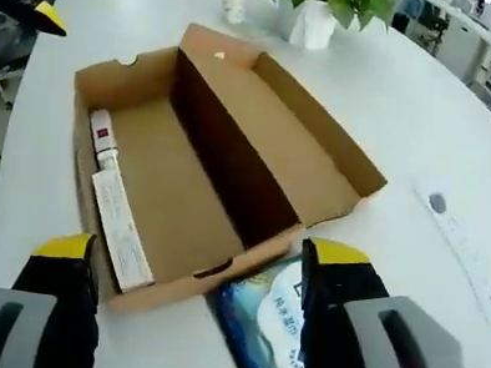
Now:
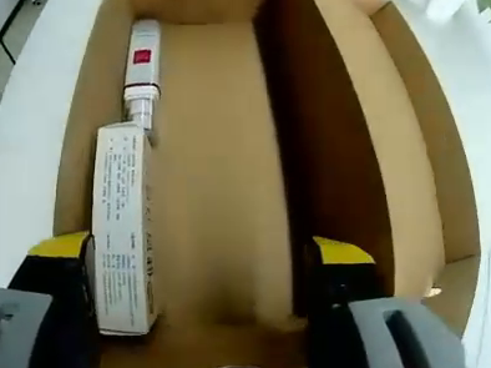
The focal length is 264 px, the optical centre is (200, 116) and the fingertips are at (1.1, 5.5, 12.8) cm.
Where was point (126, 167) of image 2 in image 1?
[115, 189]
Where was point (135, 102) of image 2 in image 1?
[106, 160]
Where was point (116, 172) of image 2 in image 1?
[109, 195]
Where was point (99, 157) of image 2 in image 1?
[97, 189]
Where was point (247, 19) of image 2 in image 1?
[164, 94]
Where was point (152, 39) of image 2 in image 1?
[106, 121]
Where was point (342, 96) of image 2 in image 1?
[235, 135]
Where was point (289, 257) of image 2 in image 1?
[231, 226]
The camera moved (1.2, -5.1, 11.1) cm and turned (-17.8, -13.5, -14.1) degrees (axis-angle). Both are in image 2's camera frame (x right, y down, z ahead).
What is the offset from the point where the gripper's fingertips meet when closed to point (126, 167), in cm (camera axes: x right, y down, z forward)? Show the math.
Match in image 1: (115, 189)
Lens distortion: small
With the camera's turn undone = (115, 189) rotated by (17.8, 13.5, 14.1) degrees = (177, 90)
Disparity in y = 90 - 167 = -77 px
Pixels from centre = 90 - 116 = -26 px
Depth = (focal length × move down - pixels from centre × move ahead) / disparity = (264 × (-5.1) - (-26) × 11.1) / (-77) = (-1346.4 - (-288.6)) / (-77) = -1057.8 / (-77) = 13.7 cm
Right of the camera ≈ -4.0 cm
Down from the camera ≈ 2.8 cm
From the fingertips = (right, down, depth) - fingertips = (-4.0, 2.8, 13.7) - (1.1, 5.5, 12.8) = (-5.1, -2.7, 0.9) cm
Would closing now pinch that exact spot? no
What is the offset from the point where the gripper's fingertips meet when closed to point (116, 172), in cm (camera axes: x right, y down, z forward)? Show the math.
Match in image 1: (109, 195)
Lens distortion: small
With the camera's turn undone = (109, 195) rotated by (17.8, 13.5, 14.1) degrees = (171, 94)
Disparity in y = 94 - 172 = -78 px
Pixels from centre = 94 - 116 = -22 px
Depth = (focal length × move down - pixels from centre × move ahead) / disparity = (264 × (-5.1) - (-22) × 11.1) / (-78) = (-1346.4 - (-244.2)) / (-78) = -1102.2 / (-78) = 14.1 cm
Right of the camera ≈ -4.7 cm
Down from the camera ≈ 3.2 cm
From the fingertips = (right, down, depth) - fingertips = (-4.7, 3.2, 14.1) - (1.1, 5.5, 12.8) = (-5.8, -2.3, 1.3) cm
Would closing now pinch that exact spot? no
